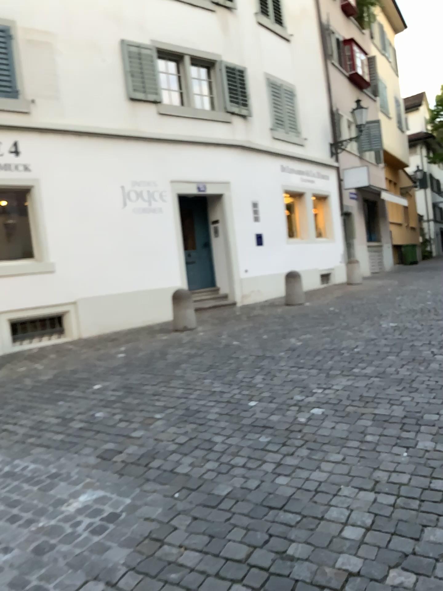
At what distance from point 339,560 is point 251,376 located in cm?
276

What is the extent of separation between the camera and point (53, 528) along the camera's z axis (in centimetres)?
251

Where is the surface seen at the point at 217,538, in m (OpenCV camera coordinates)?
(-0.02, 1.13, 2.27)

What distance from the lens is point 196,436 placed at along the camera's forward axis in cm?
346

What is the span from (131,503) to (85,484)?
426mm

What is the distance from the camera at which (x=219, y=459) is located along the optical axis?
3.06m

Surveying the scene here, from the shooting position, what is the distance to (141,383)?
491 centimetres

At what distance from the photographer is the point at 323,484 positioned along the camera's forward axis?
8.63 feet

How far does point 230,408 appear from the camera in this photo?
3938 mm

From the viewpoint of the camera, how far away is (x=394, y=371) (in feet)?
14.5

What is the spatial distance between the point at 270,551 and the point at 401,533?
58 cm

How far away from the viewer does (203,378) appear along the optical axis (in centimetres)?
486

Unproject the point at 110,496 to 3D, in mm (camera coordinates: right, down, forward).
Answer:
(-610, 1151, 2771)

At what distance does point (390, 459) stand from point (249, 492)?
840 millimetres

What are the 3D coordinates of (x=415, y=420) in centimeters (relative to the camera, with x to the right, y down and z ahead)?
(130, 88, 334)

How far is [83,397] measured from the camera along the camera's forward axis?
466 centimetres
